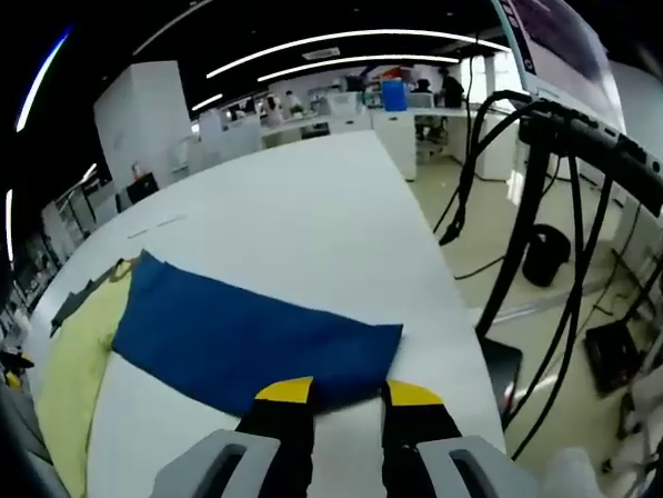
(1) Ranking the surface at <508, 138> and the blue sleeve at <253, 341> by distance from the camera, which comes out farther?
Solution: The surface at <508, 138>.
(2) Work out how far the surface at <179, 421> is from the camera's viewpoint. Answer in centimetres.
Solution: 10.5 cm.
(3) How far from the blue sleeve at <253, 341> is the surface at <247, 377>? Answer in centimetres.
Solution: 2.9 cm.
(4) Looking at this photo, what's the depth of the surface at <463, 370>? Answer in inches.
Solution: 4.3 in.
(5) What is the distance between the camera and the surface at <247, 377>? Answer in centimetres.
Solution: 13.3 cm.
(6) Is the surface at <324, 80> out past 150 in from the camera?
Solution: Yes.
